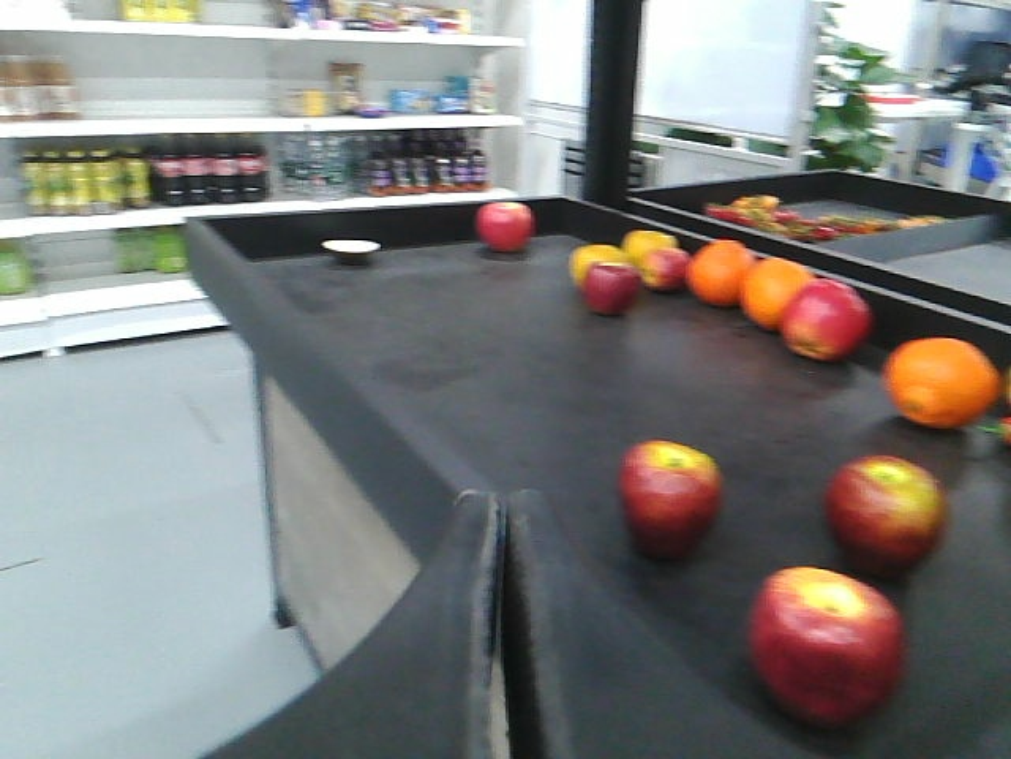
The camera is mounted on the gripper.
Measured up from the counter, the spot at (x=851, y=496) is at 6.6 cm.
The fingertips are 29.6 cm off the counter.
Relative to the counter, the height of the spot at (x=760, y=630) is 5.6 cm.
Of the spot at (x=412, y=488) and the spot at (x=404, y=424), the spot at (x=412, y=488) is lower.
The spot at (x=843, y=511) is 5.4 cm above the counter.
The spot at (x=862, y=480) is 7.7 cm above the counter.
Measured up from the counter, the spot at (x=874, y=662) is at 6.6 cm.
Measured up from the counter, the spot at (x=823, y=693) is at 4.4 cm.
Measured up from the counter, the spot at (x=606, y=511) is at 0.0 cm.
